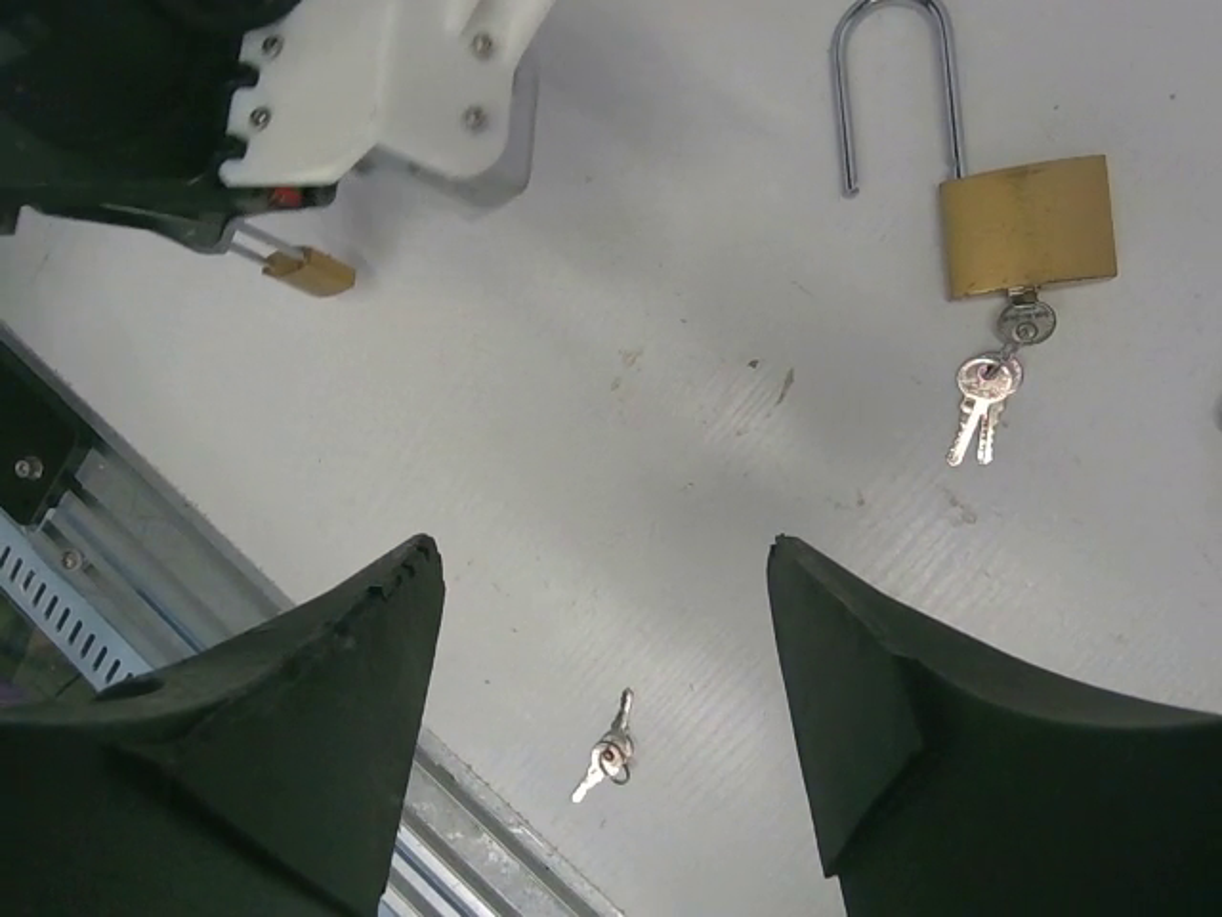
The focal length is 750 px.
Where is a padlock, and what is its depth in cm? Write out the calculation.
Position in the image: (1024, 228)
Edges: (1020, 166), (1035, 289)
Apparent span = sqrt((1035 - 1020)**2 + (289 - 166)**2) = 124 px
Physical span ~ 4.6 cm
Depth = focal length * physical span / apparent span = 750 * 4.6 / 124 = 27.8 cm
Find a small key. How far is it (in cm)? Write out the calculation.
Position in the image: (986, 381)
Edges: (979, 458), (992, 354)
Apparent span = sqrt((992 - 979)**2 + (458 - 354)**2) = 105 px
Physical span ~ 4.1 cm
Depth = focal length * physical span / apparent span = 750 * 4.1 / 105 = 29.3 cm
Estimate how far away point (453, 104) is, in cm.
17.4
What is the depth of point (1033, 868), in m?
0.062
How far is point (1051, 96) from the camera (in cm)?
28.2
